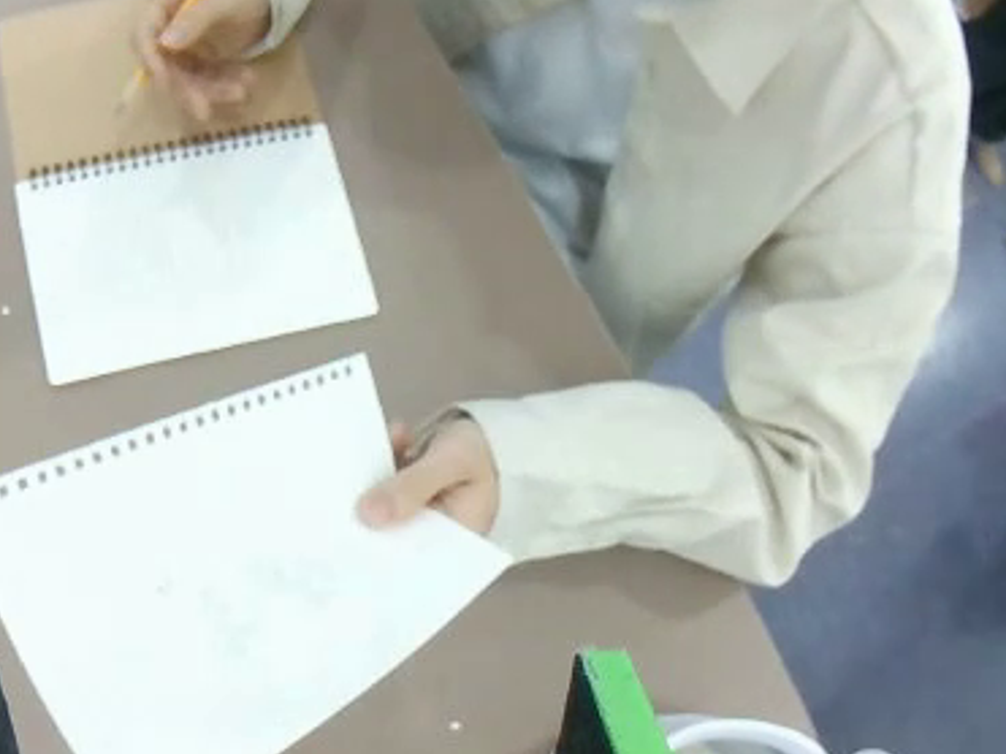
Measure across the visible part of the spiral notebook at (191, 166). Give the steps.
Physical span ≈ 21.0 cm
Edge pixels: (18, 204), (330, 136)
Span in the image = sqrt((330 - 18)^2 + (204 - 136)^2) = 319 px
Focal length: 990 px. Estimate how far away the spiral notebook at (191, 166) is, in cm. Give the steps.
Depth = focal length * physical span / span in the image = 990 * 21.0 / 319 = 65.2 cm
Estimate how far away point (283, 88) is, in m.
0.640
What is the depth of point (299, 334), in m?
0.605
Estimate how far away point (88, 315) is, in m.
0.587
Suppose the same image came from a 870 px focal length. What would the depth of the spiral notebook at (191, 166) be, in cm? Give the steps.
Depth = focal length * physical span / span in the image = 870 * 21.0 / 319 = 57.3 cm
